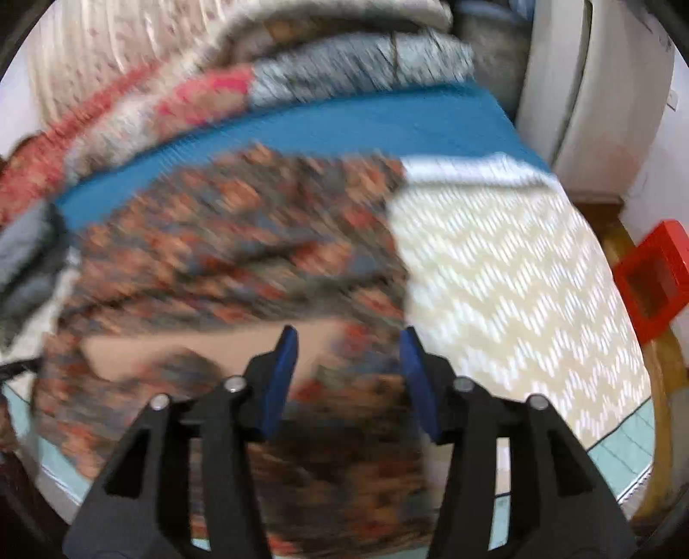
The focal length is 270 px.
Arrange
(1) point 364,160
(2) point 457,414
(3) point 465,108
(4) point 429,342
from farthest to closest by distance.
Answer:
1. (3) point 465,108
2. (1) point 364,160
3. (4) point 429,342
4. (2) point 457,414

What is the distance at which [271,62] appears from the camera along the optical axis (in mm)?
413

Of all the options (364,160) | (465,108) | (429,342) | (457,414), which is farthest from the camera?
(465,108)

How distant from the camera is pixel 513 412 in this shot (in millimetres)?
66

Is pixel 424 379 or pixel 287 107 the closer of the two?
pixel 424 379

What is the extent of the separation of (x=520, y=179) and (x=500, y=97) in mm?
462

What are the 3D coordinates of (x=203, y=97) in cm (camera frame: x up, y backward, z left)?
(39.1, -41.7, 31.6)

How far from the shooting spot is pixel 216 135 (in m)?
0.418

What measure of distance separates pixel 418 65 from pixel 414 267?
1.692 feet

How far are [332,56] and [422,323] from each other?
560mm

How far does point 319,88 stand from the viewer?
45.9 cm

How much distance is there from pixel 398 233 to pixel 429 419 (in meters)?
0.175

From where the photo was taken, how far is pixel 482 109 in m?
0.377

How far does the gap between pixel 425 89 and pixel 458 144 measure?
233 millimetres

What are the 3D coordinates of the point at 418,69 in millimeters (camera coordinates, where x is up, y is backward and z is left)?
(450, -431, -153)

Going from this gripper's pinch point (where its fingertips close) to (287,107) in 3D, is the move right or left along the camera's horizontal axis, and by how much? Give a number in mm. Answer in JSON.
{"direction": "left", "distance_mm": 121}

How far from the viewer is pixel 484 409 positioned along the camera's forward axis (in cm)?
6.4

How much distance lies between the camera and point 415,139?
1.071 feet

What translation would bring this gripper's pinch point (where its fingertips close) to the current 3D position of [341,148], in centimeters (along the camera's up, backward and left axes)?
(21.0, -20.1, 1.1)

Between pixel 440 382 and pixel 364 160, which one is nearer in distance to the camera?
pixel 440 382

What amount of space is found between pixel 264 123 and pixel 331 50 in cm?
23.0

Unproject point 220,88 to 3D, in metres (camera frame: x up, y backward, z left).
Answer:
(0.405, -0.416, 0.277)

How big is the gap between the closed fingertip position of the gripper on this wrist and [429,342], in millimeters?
59

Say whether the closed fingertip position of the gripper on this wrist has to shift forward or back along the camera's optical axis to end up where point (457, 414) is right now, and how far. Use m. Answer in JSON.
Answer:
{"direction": "back", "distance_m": 0.063}

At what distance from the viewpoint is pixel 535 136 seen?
39.3cm

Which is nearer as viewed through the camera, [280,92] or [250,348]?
[250,348]

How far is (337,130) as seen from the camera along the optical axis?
0.359m
